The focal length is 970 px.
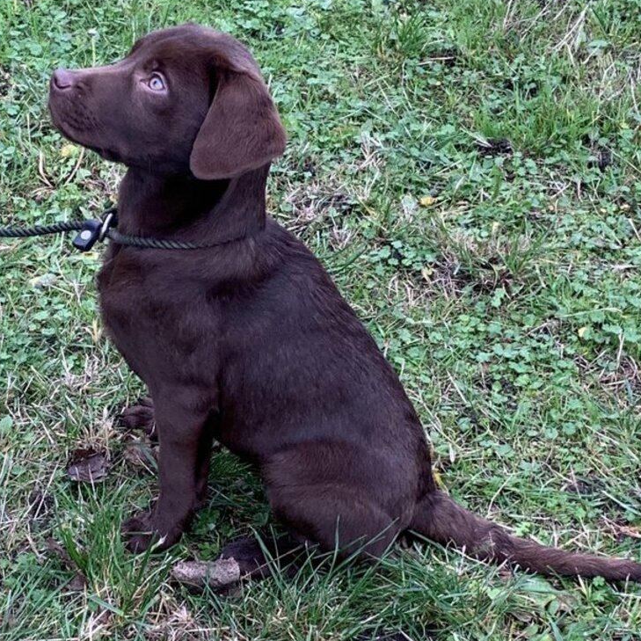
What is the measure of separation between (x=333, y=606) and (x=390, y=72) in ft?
9.26

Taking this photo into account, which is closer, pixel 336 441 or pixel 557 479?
pixel 336 441

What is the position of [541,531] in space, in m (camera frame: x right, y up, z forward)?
(0.75, -0.72, 3.30)

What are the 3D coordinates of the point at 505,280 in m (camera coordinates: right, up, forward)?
(0.77, 0.17, 4.07)

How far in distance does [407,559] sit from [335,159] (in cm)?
208

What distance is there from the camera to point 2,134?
428 cm

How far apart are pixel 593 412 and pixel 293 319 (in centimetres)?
137

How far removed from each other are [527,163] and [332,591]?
2.39 m

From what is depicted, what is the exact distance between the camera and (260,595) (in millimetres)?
2940

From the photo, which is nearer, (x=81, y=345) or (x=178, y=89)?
(x=178, y=89)

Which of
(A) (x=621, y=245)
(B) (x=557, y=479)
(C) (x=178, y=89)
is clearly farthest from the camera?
(A) (x=621, y=245)

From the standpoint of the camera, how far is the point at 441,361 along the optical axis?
3.78 m

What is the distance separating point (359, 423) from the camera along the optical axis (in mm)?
2921

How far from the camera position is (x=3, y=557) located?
9.97 feet

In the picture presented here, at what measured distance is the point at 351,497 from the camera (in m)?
2.90

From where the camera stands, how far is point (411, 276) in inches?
161

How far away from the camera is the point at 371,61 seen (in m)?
4.81

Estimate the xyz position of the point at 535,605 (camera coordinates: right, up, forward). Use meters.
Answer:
(0.66, -0.88, 3.00)

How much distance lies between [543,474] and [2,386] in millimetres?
1961

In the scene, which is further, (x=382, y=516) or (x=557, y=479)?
(x=557, y=479)

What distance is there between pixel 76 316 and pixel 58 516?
0.92 metres

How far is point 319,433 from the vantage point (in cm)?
292

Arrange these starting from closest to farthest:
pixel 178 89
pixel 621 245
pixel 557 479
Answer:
pixel 178 89 → pixel 557 479 → pixel 621 245
